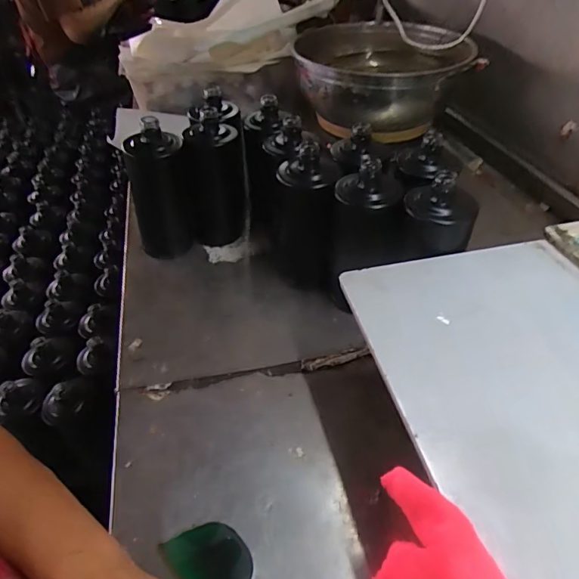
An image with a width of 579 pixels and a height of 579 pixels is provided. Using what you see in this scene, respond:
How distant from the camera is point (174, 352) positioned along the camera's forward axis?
0.559 m

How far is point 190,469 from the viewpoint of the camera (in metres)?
0.435

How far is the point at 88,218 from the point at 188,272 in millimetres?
514

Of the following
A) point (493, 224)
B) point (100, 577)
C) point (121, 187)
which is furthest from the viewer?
point (121, 187)

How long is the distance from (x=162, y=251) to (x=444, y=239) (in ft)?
1.401

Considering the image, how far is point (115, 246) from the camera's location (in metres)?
0.918

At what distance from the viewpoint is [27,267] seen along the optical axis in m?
0.935

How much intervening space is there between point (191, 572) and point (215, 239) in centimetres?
46.1

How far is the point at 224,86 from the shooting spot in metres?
0.968

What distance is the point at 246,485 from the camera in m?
0.425

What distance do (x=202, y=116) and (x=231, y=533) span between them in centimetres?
51.2

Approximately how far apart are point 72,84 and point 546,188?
177.8 cm

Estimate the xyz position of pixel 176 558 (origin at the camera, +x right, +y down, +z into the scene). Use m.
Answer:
(-0.093, 0.221, 0.374)

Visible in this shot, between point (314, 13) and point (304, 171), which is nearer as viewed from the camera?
point (304, 171)

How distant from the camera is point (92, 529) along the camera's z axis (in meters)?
0.335

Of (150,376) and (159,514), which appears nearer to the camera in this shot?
(159,514)

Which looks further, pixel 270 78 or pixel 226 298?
pixel 270 78

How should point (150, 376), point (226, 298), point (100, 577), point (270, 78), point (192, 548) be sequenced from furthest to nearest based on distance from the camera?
point (270, 78)
point (226, 298)
point (150, 376)
point (192, 548)
point (100, 577)

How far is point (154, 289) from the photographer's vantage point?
0.630m

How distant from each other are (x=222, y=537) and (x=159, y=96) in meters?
0.915

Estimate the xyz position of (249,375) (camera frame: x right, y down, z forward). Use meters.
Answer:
(-0.047, 0.100, 0.532)

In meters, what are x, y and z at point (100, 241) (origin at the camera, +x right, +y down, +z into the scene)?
(-0.398, -0.101, 0.961)

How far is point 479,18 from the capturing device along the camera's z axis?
764 mm
